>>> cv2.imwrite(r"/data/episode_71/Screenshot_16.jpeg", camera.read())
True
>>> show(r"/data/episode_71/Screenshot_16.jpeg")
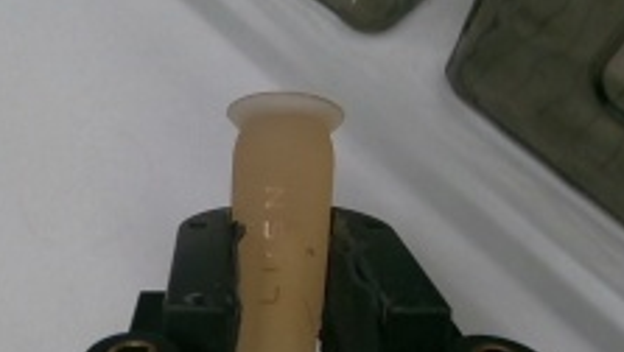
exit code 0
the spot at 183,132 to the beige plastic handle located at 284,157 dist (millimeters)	93
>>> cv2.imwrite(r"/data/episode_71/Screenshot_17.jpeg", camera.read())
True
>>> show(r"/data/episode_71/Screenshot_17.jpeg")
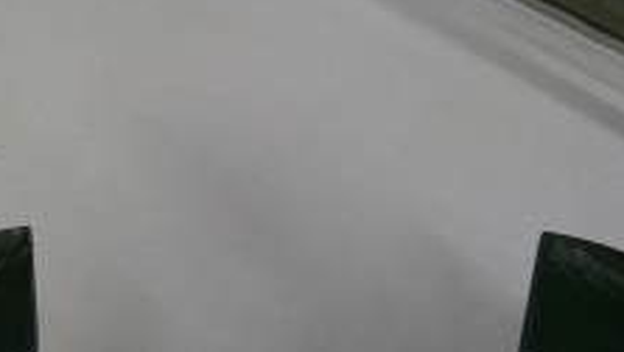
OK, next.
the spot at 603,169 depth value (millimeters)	170
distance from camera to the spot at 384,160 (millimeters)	165
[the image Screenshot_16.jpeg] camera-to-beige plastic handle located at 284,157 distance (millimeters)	88
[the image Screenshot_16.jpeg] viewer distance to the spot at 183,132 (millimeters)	174
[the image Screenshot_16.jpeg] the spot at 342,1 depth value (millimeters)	186
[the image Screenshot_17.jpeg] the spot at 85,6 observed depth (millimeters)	192
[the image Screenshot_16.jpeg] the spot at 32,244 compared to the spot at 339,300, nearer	spot at 339,300
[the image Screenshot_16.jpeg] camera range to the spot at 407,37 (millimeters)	191
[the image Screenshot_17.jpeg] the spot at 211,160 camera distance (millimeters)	159
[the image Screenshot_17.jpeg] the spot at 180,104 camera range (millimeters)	170
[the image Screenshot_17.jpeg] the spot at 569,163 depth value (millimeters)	171
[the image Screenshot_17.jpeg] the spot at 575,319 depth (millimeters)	87
